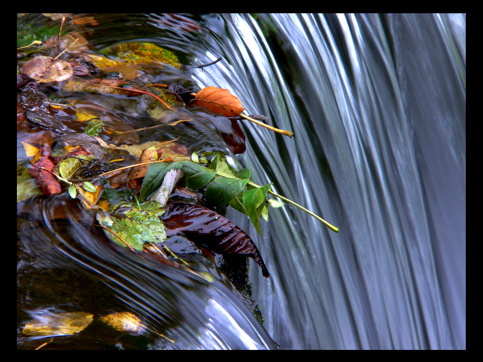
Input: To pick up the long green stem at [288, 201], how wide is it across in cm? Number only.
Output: 0.4
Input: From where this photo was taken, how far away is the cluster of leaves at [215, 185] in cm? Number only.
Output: 43.3
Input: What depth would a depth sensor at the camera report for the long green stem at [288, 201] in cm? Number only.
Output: 45.3
